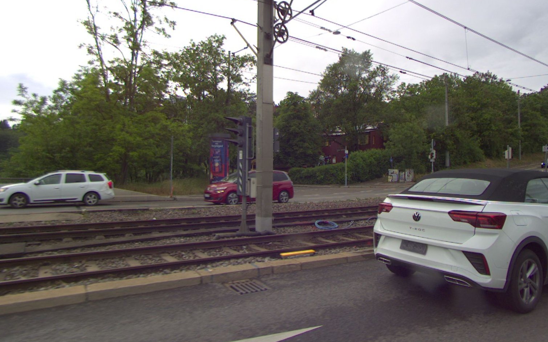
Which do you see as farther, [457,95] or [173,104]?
[457,95]

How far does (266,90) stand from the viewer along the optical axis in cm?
966

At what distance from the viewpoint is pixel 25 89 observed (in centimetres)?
2075

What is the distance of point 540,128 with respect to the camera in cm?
7050

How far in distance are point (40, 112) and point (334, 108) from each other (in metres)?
34.3

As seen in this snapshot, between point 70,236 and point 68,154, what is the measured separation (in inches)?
548

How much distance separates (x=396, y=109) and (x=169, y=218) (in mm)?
44706

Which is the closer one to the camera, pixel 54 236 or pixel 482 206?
pixel 482 206

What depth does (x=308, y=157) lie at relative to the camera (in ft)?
149

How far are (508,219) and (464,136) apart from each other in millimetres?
50960

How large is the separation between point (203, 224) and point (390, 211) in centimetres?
735

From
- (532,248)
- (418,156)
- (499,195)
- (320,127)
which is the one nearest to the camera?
(499,195)

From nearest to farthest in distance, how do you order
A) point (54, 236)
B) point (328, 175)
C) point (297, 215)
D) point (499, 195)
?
point (499, 195), point (54, 236), point (297, 215), point (328, 175)

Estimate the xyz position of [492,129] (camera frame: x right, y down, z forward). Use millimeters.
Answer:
(30787, -5640, 50835)

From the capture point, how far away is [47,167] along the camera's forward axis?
1896cm

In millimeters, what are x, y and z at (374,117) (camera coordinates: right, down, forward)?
(12620, -6494, 45334)

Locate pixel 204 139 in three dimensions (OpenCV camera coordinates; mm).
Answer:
(-6102, -2631, 31404)

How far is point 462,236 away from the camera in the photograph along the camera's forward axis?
3.32 metres

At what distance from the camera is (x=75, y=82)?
900 inches

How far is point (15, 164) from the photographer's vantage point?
751 inches

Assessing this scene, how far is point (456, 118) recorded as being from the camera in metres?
46.1

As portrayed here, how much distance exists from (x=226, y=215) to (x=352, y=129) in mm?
37851
